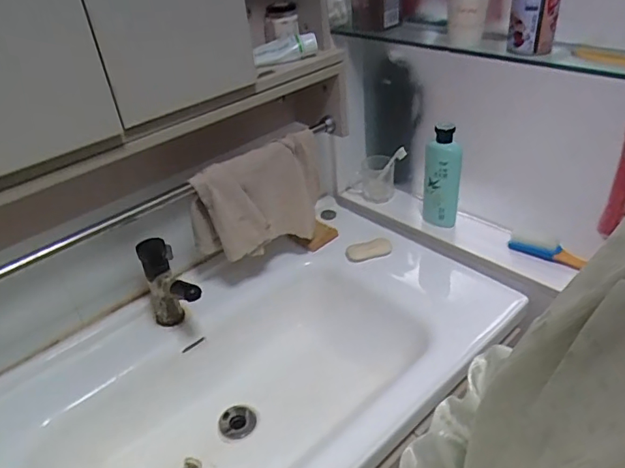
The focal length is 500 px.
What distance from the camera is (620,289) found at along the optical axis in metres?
0.22

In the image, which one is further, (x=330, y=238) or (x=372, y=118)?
(x=372, y=118)

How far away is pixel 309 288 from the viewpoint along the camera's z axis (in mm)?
1003

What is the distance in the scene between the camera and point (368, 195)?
1128 mm

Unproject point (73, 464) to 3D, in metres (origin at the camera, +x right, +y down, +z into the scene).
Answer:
(-0.357, 0.344, 0.751)

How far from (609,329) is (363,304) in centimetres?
78.7

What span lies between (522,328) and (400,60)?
22.27 inches

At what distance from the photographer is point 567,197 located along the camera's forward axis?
878mm

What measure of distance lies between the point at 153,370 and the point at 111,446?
12.9 cm

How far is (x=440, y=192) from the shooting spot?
3.232 ft

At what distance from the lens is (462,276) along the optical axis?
3.216 ft

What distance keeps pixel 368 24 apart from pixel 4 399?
0.84 m

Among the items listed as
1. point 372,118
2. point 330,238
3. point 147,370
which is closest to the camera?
point 147,370

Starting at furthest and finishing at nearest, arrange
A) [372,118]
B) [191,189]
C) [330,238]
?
[372,118]
[330,238]
[191,189]

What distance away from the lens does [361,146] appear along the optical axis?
3.921 feet

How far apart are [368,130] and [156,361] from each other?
2.216 feet

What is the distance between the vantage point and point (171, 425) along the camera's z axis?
841 millimetres

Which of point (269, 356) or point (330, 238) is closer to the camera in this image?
point (269, 356)

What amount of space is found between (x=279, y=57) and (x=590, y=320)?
0.65 meters

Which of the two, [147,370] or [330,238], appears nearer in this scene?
[147,370]

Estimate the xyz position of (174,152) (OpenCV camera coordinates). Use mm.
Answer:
(-202, -119, 738)

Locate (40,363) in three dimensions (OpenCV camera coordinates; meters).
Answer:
(-0.430, 0.204, 0.795)

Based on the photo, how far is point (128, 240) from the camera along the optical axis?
0.86 m
